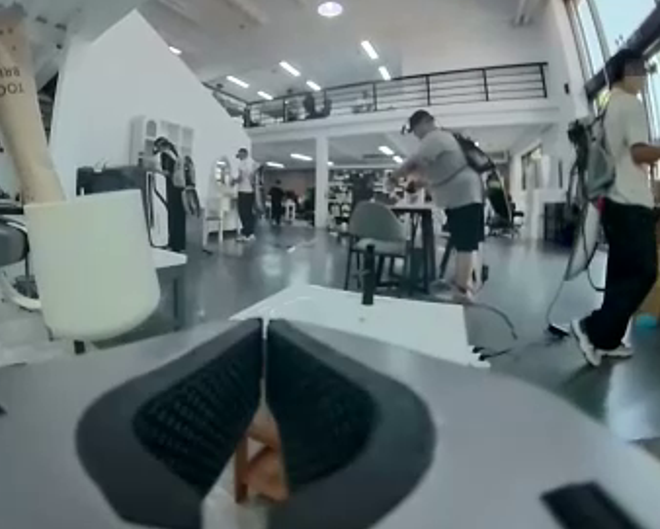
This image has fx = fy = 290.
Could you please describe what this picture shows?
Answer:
A gripper's dark, textured fingers are in the foreground of a large indoor space where several people wearing backpacks are standing near tables and chairs.
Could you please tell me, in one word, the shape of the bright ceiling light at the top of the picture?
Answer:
Round
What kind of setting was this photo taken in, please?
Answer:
A large indoor workspace
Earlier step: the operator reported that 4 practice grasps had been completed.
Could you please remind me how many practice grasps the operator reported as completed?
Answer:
The operator reported that 4 practice grasps had been completed.
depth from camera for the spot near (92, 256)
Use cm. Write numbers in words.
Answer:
Fifteen centimetres
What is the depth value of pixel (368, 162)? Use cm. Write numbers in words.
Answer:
Seven hundred eighty-six centimetres
